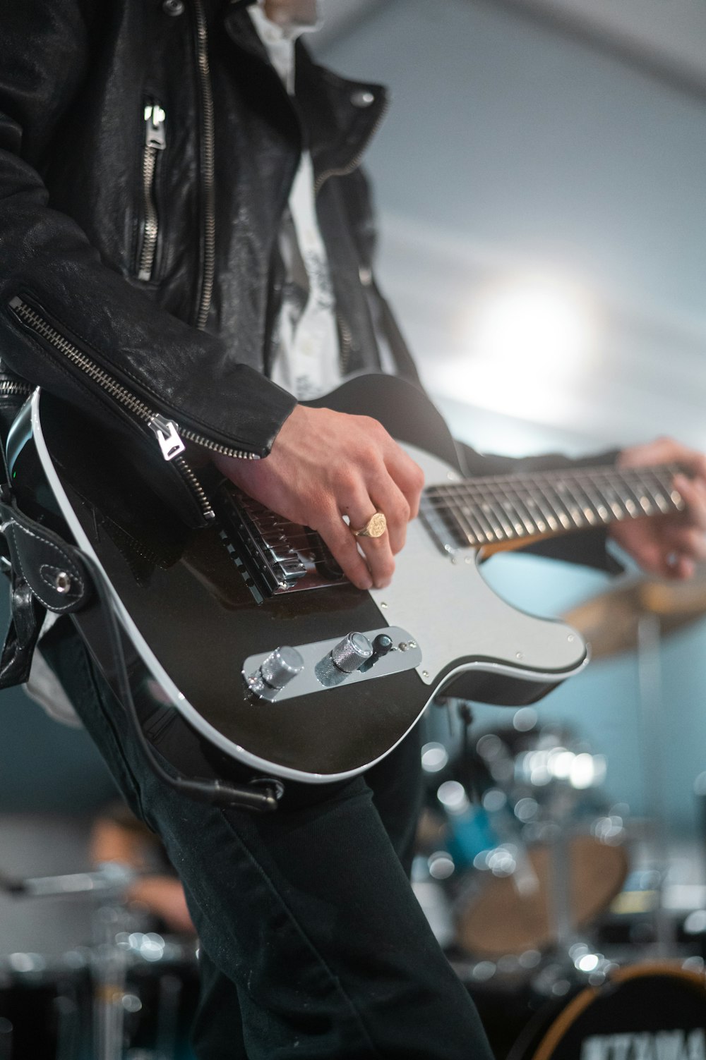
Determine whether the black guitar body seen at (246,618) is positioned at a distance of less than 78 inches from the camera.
Yes
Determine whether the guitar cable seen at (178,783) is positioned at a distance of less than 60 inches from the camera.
Yes
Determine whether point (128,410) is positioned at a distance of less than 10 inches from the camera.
No
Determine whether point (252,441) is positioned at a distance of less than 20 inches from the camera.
No
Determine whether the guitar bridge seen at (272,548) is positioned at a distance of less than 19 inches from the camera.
No
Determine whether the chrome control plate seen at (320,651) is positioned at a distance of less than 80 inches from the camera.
Yes
